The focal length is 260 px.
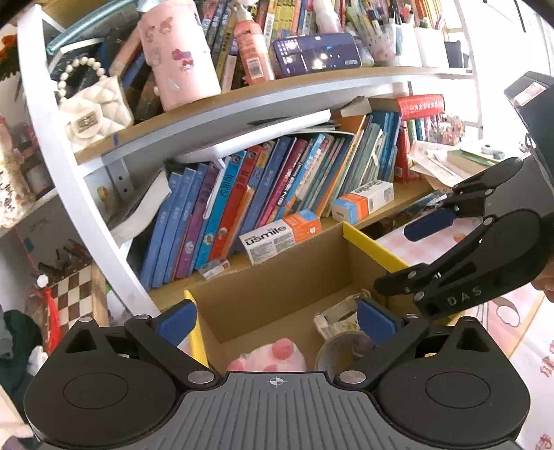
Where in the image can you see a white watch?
(341, 316)

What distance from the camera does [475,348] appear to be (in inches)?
2.58

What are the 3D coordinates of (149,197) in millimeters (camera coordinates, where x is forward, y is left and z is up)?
(361, 199, 64)

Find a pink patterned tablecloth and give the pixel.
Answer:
(519, 311)

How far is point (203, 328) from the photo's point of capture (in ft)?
0.995

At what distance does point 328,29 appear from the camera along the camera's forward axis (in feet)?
1.143

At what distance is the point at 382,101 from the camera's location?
575mm

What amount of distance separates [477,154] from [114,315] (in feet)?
2.746

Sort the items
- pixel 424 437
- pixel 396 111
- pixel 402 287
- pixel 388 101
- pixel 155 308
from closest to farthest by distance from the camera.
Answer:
pixel 424 437, pixel 402 287, pixel 155 308, pixel 396 111, pixel 388 101

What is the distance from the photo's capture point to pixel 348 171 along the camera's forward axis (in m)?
0.524

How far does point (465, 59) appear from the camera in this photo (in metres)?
0.425

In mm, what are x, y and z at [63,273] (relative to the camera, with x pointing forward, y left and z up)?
(367, 411, -68)

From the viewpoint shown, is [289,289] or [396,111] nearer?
[289,289]

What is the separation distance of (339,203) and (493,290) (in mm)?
418

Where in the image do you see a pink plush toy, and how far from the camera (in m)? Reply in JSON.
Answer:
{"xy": [273, 356], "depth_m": 0.250}

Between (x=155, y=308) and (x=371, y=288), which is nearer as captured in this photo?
(x=371, y=288)

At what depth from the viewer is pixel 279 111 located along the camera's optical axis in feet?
1.906

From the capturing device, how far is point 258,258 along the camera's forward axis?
45.6cm

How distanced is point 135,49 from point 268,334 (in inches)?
19.39

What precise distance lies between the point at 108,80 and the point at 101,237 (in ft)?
0.746
